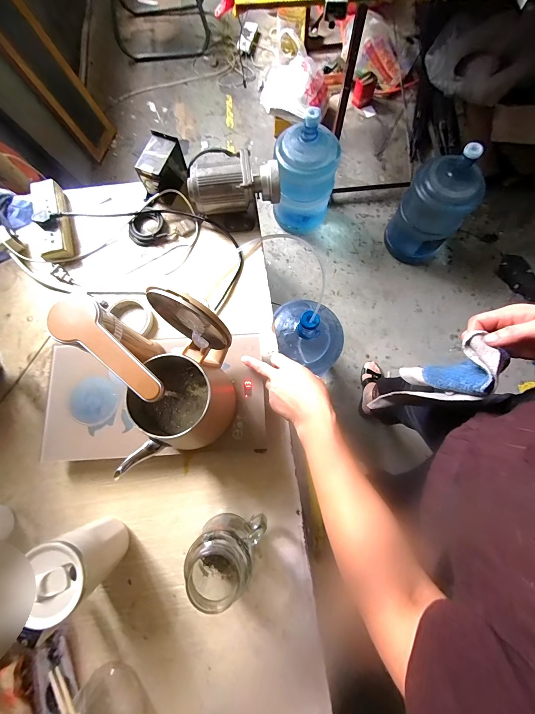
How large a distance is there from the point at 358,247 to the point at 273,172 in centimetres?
99.5

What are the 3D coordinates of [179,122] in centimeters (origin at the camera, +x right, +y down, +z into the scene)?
(-47.9, -127.4, 156.3)

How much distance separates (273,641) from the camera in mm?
443

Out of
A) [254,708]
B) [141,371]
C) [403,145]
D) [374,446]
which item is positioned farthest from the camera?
[403,145]

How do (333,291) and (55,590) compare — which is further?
(333,291)

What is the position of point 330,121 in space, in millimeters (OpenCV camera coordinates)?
(360, -1348, 1642)

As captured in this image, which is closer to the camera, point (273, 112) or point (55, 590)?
point (55, 590)

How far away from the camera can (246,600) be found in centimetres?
45.2

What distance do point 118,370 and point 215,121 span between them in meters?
1.824

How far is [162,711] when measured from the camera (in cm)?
42.0

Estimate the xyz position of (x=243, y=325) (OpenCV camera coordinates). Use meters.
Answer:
(-0.049, -0.064, 0.575)

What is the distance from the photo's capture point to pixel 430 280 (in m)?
1.344

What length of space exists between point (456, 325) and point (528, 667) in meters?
1.353

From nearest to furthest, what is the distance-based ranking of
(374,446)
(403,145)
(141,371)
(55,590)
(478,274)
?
(141,371)
(55,590)
(374,446)
(478,274)
(403,145)

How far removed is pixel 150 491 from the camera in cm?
49.5

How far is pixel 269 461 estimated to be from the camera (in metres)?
0.506

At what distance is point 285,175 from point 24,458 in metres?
1.230

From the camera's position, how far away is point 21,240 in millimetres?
609

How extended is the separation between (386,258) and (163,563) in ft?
4.705

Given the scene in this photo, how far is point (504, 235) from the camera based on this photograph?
1.383 m

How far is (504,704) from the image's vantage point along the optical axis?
0.164 metres

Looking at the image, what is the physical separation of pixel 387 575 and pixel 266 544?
25.8 centimetres

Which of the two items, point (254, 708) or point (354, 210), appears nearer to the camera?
point (254, 708)
